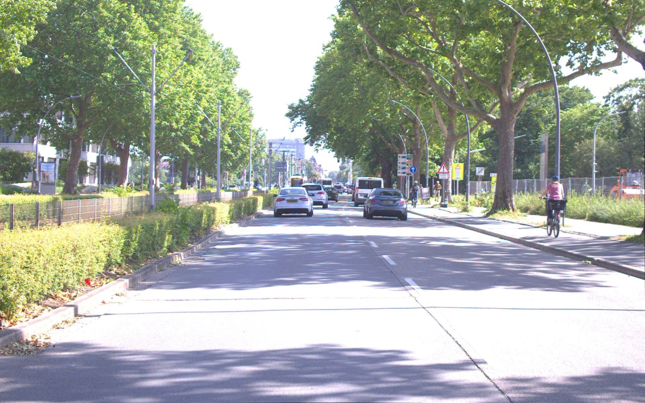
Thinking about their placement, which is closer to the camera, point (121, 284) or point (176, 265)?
point (121, 284)

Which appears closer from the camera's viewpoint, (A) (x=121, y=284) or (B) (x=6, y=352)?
(B) (x=6, y=352)

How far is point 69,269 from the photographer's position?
1370 centimetres

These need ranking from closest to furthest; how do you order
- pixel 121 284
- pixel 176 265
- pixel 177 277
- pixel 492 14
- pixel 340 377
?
pixel 340 377
pixel 121 284
pixel 177 277
pixel 176 265
pixel 492 14

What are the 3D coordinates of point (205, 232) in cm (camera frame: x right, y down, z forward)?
(-299, 91, 3006)

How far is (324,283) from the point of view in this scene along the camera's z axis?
17986 millimetres

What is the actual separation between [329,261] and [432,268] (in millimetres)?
2475

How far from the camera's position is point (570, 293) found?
17.1 m

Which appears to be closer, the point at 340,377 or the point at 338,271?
the point at 340,377

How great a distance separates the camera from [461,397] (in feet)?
27.4

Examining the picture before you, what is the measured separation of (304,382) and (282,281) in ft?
30.8

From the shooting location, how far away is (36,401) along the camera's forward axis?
8227mm

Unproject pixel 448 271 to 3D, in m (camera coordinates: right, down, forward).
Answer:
(2.30, 1.33, 20.68)

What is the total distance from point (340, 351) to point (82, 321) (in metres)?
3.82

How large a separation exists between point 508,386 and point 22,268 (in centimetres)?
514

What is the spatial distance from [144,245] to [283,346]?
8842 millimetres

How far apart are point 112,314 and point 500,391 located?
6.74 meters

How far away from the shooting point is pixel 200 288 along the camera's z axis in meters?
17.3

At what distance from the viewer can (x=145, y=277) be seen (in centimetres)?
1809

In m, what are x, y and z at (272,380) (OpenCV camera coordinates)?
(-0.38, 1.44, 9.12)

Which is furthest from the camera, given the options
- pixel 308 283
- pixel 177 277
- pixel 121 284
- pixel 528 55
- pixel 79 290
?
pixel 528 55

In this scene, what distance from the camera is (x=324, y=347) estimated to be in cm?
1106

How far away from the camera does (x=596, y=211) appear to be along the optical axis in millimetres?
49852
